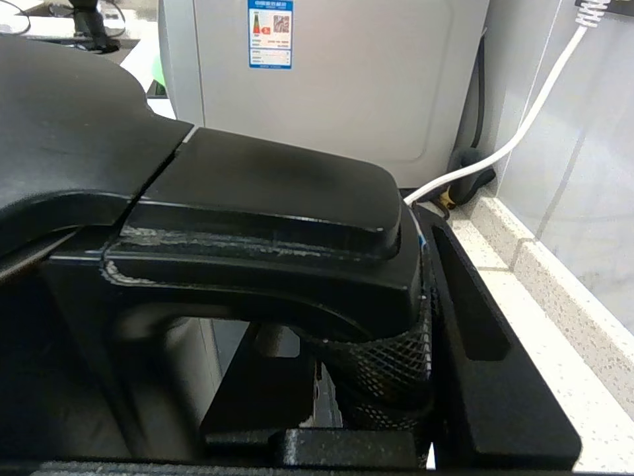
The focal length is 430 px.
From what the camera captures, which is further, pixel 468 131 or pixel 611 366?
pixel 468 131

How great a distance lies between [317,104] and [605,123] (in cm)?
28.9

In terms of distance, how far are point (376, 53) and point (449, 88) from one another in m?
0.10

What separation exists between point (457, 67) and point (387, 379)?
51.0 cm

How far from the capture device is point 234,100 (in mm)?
478

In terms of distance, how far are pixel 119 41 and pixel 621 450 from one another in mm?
1601

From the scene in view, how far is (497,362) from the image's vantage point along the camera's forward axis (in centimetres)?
7.3

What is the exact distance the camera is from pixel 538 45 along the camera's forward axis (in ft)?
1.50

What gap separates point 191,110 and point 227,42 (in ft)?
0.27

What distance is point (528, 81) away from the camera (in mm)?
471

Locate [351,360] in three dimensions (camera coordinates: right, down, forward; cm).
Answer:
(0.6, 2.1, 7.3)

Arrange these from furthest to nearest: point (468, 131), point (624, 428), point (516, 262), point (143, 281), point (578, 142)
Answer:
point (468, 131) → point (516, 262) → point (578, 142) → point (624, 428) → point (143, 281)

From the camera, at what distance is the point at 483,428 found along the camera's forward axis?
61 mm

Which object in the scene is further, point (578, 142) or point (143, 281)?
point (578, 142)

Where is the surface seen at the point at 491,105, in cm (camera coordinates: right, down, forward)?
(22.0, -16.6, 53.3)

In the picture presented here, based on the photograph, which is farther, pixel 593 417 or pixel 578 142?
pixel 578 142

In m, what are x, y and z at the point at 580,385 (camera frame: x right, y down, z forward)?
(0.228, 0.127, 0.359)

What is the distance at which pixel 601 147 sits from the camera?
14.54 inches

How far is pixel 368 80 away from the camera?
49.2cm

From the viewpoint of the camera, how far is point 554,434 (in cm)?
6.1

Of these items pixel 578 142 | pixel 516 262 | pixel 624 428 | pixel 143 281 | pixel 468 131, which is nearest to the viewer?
pixel 143 281

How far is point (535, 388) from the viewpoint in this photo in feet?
0.22

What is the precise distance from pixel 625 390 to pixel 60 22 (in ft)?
5.51
